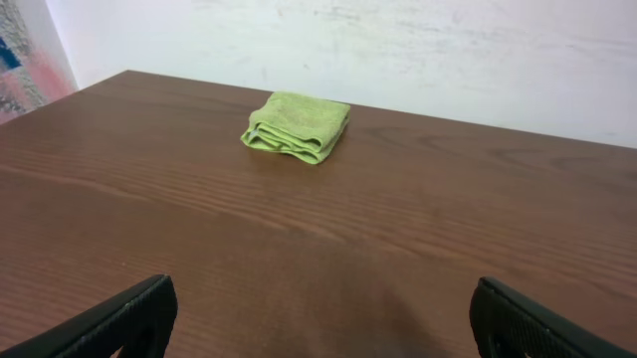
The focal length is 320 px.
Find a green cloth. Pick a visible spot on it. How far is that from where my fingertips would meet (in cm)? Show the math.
Where the fingertips would meet: at (318, 293), depth ≈ 9.5 cm
Green cloth: at (300, 122), depth ≈ 46.2 cm
Ahead = object depth - fingertip depth = 46.2 - 9.5 = 36.7 cm
Right of the fingertips ≈ -3.0 cm
Down from the fingertips ≈ -11.4 cm
Straight-line distance = √(ahead² + right² + down²) = √(36.7² + (-3.0)² + (-11.4)²) = 38.5 cm
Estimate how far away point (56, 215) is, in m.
0.33
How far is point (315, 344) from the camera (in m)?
0.24
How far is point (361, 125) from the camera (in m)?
0.54
